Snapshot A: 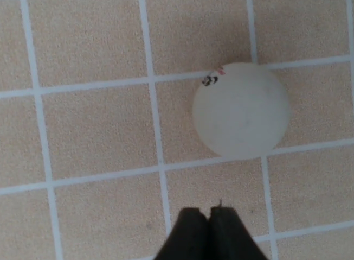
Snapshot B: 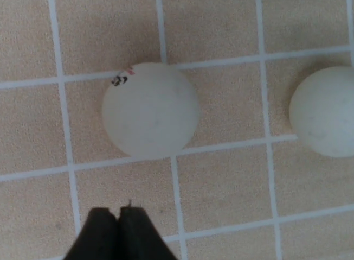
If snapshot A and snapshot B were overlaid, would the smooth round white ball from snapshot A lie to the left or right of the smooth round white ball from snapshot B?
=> Right.
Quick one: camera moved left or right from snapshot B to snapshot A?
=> Left.
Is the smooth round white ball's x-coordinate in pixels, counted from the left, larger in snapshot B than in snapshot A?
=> No.
